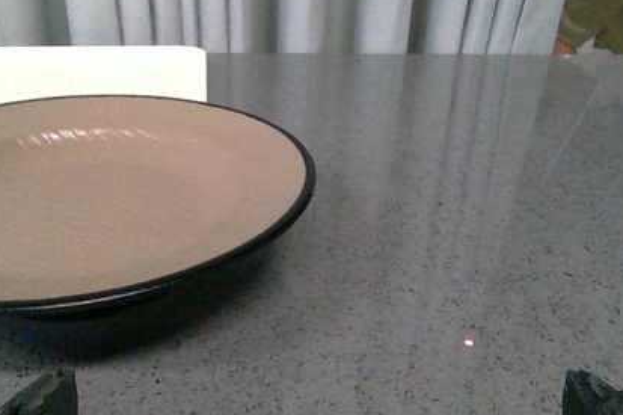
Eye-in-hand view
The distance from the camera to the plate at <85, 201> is 31 cm.
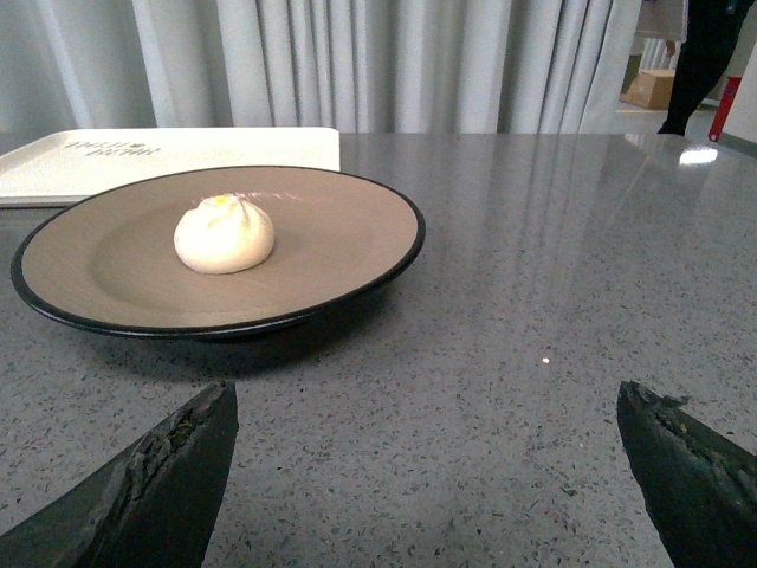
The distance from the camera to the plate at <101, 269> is 26 cm.
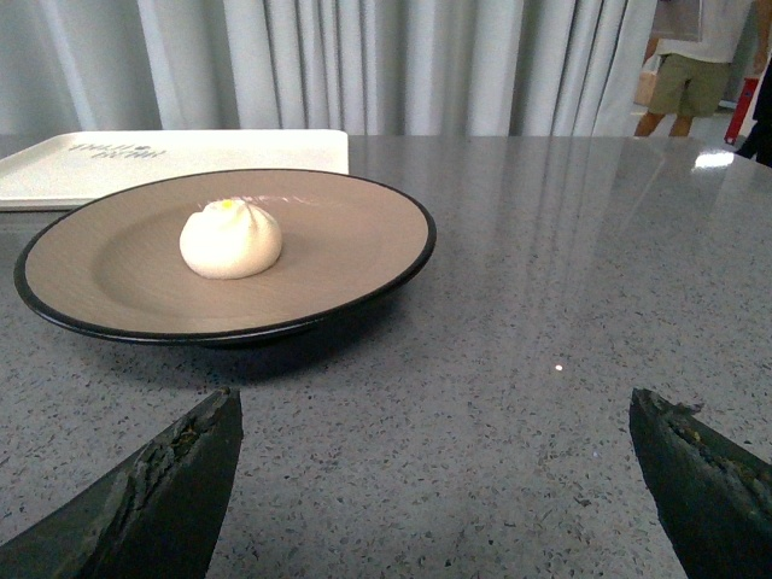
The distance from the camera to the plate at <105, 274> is 26 cm.
